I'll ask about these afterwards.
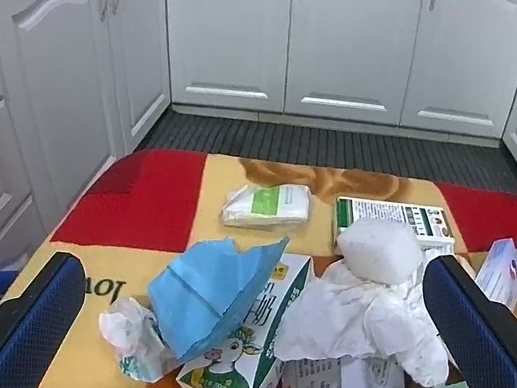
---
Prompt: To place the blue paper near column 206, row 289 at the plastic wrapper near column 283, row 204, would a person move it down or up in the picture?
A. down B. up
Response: B. up

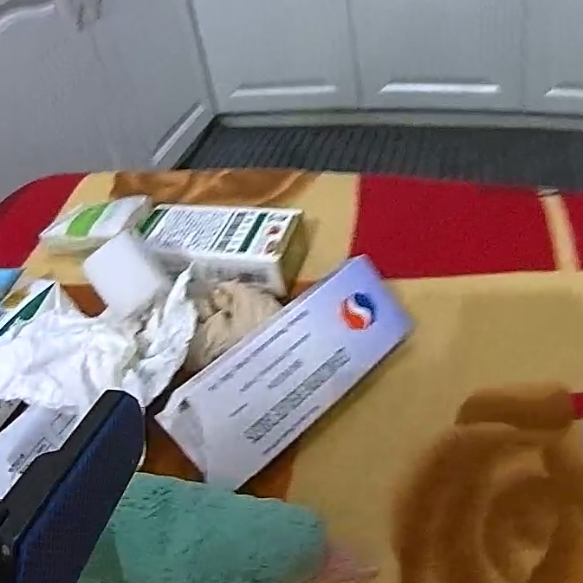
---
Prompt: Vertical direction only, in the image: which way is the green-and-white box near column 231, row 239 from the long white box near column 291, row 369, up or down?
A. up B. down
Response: A. up

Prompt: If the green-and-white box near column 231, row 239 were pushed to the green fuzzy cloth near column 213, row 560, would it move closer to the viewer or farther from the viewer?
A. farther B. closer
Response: B. closer

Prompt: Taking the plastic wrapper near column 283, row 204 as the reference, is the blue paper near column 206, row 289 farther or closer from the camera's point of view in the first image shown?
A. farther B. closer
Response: B. closer

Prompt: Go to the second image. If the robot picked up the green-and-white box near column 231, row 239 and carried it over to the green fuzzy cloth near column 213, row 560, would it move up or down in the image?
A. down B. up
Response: A. down

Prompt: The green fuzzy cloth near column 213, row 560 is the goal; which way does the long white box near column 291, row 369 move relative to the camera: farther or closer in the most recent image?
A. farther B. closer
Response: B. closer

